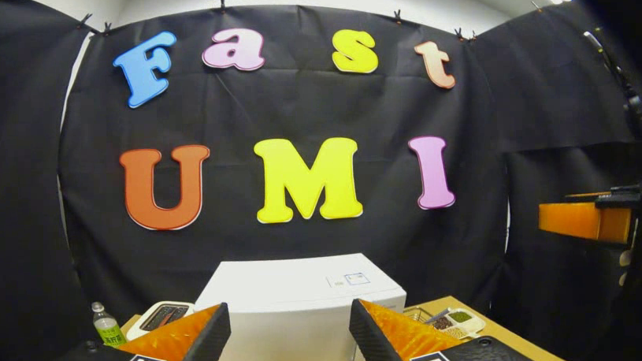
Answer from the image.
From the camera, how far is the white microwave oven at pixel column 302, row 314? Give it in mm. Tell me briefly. 363 mm or so.
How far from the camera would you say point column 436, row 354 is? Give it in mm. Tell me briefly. 68 mm from the camera.
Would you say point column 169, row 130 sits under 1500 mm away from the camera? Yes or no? Yes
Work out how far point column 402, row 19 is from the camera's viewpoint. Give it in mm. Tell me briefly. Looks like 924 mm.
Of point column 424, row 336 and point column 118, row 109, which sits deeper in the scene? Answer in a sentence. That would be point column 118, row 109.
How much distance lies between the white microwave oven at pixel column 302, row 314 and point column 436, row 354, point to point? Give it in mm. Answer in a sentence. I'd say 353 mm.
